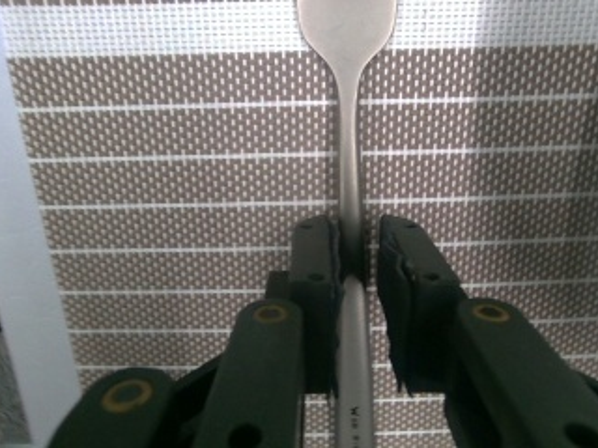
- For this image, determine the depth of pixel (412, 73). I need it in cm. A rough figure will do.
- 10 cm
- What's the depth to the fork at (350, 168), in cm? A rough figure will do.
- 11 cm
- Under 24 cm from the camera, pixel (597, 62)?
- Yes
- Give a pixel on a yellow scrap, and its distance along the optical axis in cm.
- I'd need a view that shows the yellow scrap, and this one doesn't.
